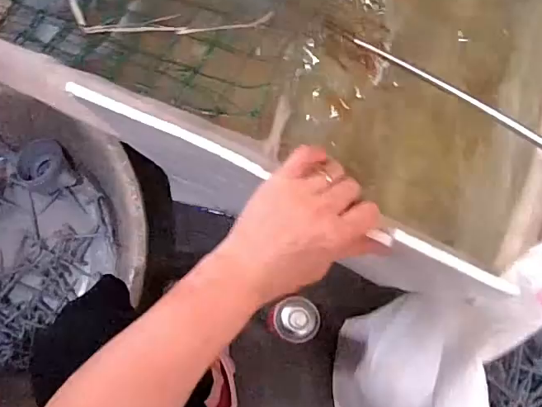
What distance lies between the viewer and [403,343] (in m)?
0.637

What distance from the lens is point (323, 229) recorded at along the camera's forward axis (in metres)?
0.344

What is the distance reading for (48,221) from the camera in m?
0.868

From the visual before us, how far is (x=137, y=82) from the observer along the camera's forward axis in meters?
0.705

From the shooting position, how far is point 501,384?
60.2 centimetres

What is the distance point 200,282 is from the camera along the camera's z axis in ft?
1.162

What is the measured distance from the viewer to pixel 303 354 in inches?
33.60

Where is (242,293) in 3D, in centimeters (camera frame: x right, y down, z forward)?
(-2.0, 6.3, 35.6)

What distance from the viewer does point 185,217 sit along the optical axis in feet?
2.931

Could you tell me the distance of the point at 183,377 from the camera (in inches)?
13.53
